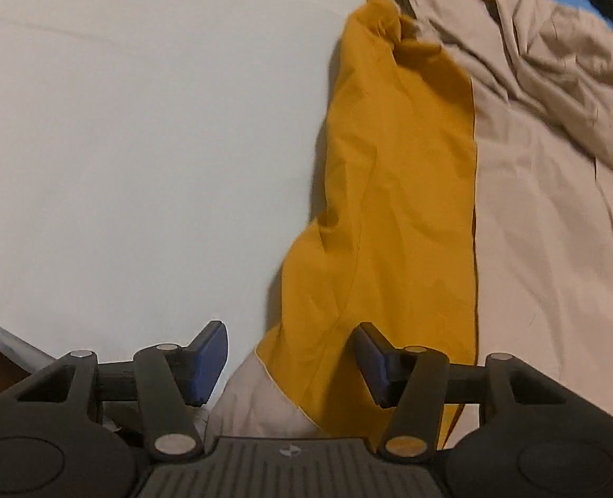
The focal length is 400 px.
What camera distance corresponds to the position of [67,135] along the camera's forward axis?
0.669ft

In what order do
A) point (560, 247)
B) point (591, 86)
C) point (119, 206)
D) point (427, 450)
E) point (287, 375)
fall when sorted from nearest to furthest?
point (427, 450)
point (287, 375)
point (119, 206)
point (560, 247)
point (591, 86)

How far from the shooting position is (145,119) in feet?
0.731

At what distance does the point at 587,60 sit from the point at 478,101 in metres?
0.194

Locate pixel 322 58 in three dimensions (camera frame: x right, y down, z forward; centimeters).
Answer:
(1.4, -15.2, 28.7)

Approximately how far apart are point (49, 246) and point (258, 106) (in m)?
0.159

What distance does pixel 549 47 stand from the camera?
1.071ft

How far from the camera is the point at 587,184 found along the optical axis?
308 millimetres

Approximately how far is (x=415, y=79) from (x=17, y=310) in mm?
311

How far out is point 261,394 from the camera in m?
0.161

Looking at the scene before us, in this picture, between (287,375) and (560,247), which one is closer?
(287,375)

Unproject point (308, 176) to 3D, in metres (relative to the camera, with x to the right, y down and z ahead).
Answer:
(0.001, -0.044, 0.236)

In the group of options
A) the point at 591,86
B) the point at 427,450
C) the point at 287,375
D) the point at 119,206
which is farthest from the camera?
the point at 591,86

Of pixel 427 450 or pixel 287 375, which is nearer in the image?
pixel 427 450

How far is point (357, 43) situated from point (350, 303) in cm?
19.6

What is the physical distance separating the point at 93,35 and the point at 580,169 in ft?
1.486

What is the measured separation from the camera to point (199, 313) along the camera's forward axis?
0.188 metres

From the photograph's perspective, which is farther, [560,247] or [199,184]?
[560,247]

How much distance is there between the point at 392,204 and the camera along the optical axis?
0.216 metres

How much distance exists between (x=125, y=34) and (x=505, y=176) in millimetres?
310

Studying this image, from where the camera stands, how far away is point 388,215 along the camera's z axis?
21.2 cm

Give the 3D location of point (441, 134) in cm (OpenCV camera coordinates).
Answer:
(9.8, -8.2, 26.5)

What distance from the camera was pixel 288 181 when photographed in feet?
0.759
